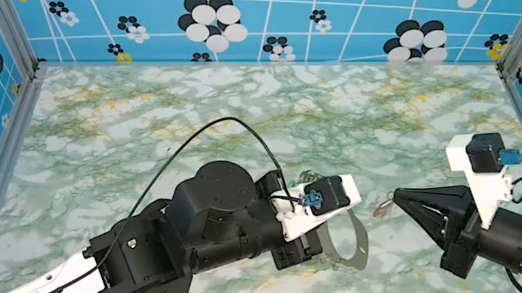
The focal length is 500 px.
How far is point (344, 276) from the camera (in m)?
0.901
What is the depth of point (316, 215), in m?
0.476
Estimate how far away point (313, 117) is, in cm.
112.6
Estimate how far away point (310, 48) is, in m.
1.228
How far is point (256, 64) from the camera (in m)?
1.250
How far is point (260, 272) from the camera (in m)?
0.901
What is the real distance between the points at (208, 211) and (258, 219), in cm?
9.9
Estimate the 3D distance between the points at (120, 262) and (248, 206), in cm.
13.1
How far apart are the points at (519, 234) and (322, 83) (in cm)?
72.0
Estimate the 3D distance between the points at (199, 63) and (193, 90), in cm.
11.1
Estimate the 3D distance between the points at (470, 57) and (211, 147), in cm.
69.0
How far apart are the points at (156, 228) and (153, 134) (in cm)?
61.4
